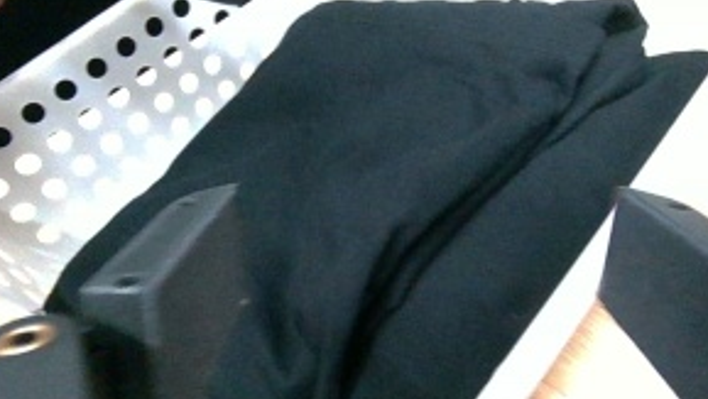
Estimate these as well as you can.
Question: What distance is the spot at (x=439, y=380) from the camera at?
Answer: Approximately 13.0 centimetres

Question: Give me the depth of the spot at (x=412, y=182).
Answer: Approximately 16.7 centimetres

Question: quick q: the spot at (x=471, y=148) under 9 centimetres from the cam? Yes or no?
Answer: No

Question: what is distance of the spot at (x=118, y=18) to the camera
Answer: Approximately 21.4 centimetres

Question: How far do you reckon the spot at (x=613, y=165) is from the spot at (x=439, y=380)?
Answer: Approximately 8.6 centimetres

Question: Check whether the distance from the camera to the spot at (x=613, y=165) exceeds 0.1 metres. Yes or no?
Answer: Yes

